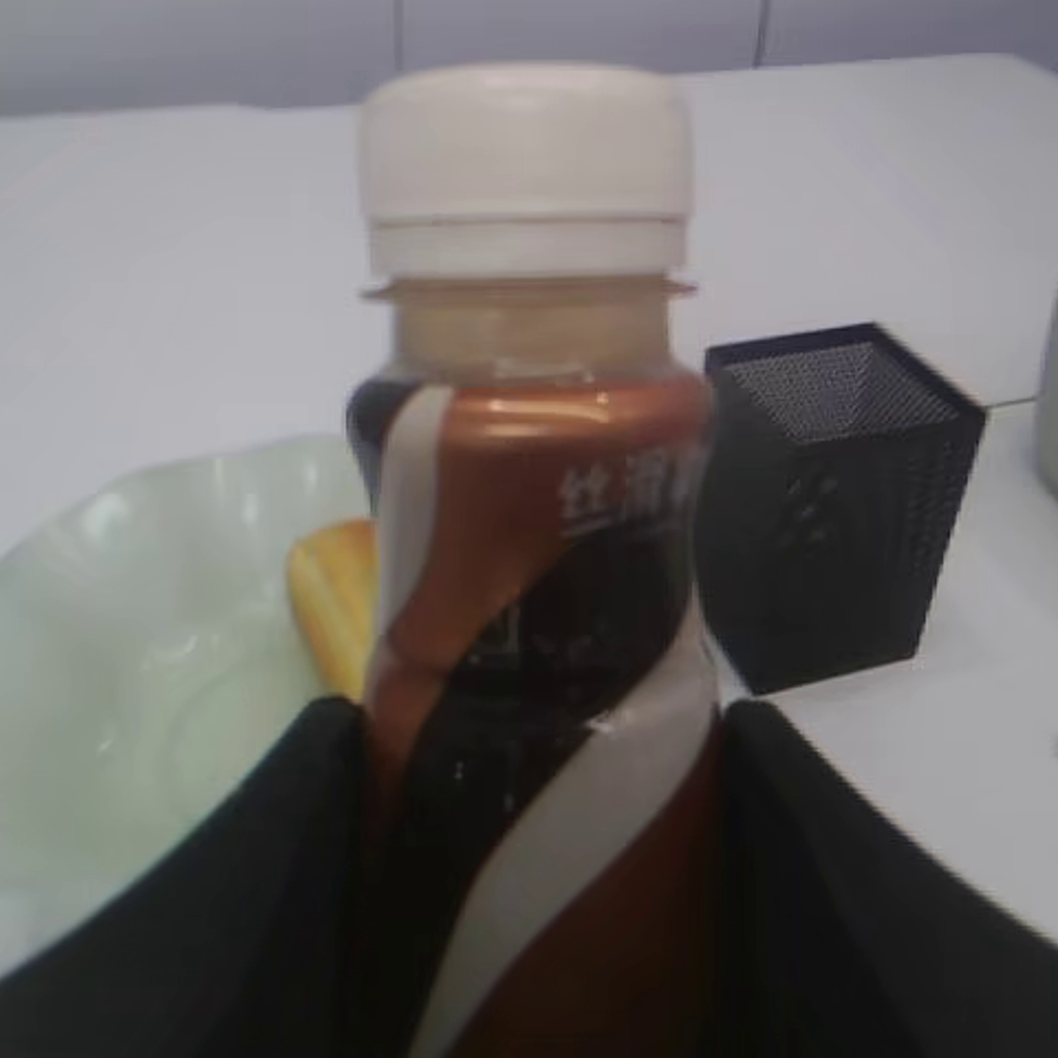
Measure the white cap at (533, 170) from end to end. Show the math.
Actual span ≈ 2.8 cm
Edges: (362, 170), (688, 170)
Span in the image = 688 - 362 = 326 px
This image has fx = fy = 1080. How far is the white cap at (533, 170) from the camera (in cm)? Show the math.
Depth = focal length * actual span / span in the image = 1080 * 2.8 / 326 = 9.3 cm
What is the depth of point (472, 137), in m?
0.086
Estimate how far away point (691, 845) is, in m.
0.098
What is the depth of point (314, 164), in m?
0.849
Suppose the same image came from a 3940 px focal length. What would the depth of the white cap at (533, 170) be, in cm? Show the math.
Depth = focal length * actual span / span in the image = 3940 * 2.8 / 326 = 33.8 cm
